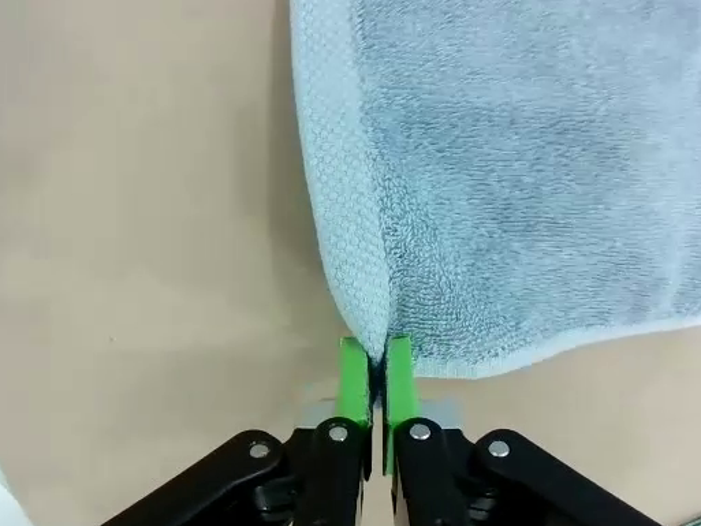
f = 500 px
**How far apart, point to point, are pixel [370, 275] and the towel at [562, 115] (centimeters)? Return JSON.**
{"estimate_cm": 8.1}

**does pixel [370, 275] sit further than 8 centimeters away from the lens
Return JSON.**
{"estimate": true}

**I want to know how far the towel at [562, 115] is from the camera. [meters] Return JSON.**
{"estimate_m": 0.146}

